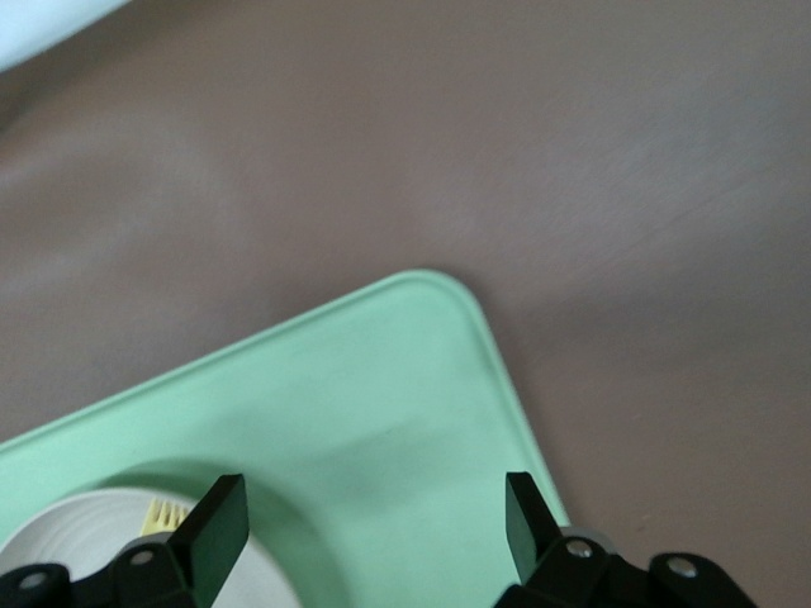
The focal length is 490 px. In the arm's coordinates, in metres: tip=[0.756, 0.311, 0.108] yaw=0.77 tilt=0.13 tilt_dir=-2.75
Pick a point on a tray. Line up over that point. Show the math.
Tray: pixel (368, 417)
Spot straight below the gripper: (410, 403)
Gap right in the picture ≈ -0.023 m
Gap up in the picture ≈ -0.008 m
Picture right, in the arm's axes = (cos(yaw), sin(yaw)) = (cos(0.77), sin(0.77)) = (0.718, 0.696)
Picture up, in the arm's axes = (-sin(yaw), cos(yaw)) = (-0.696, 0.718)
Move = gap right · picture right + gap up · picture up = -0.023 · (0.718, 0.696) + (-0.008) · (-0.696, 0.718) = (-0.011, -0.022) m
Goal = tip + move = (0.756, 0.311) + (-0.011, -0.022) = (0.745, 0.289) m
Length of the move = √((-0.011)² + (-0.022)²) = 0.025 m
Already lined up (within 0.02 m)? 0.025 ≥ 0.02, so no
